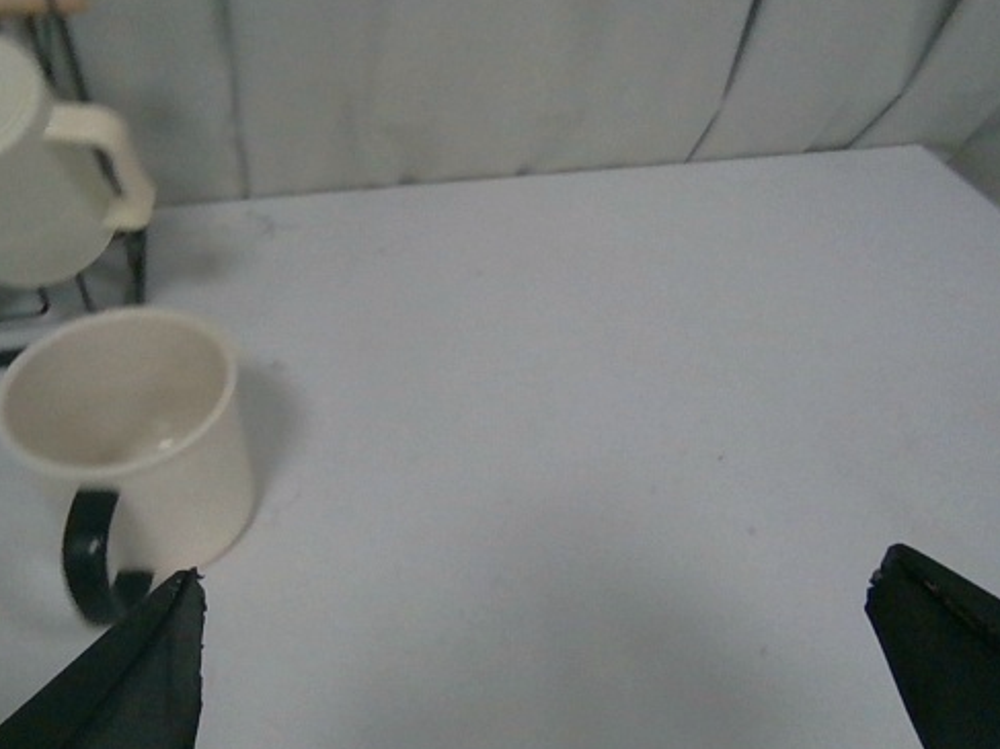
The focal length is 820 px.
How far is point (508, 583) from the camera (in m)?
0.366
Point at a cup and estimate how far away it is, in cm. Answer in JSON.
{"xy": [116, 407], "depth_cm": 39.2}
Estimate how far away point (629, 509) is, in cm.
39.8
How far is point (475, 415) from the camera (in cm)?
43.8
